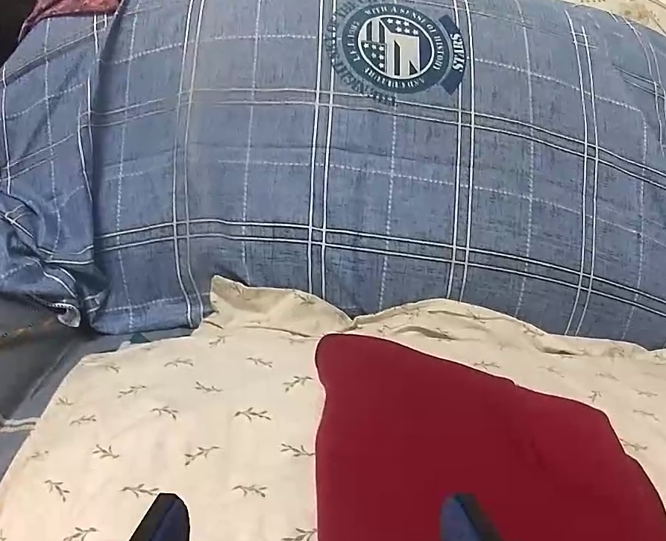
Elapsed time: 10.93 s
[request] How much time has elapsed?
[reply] 10.93 s
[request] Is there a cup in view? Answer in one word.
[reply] No
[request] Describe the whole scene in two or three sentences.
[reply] A large blue plaid fabric item with a round printed emblem fills the upper part of the view. In front of it is cream fabric with a small leaf print, and a plain dark red cloth rests on its right side. Two dark gripper tips poke in from the bottom edge.
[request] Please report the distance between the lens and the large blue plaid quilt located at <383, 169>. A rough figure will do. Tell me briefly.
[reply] Roughly 480 millimeters from the viewpoint.
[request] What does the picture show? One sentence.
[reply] A folded dark red cloth lies on cream leaf-print fabric in front of a large blue plaid fabric item, with two dark gripper tips at the bottom edge.
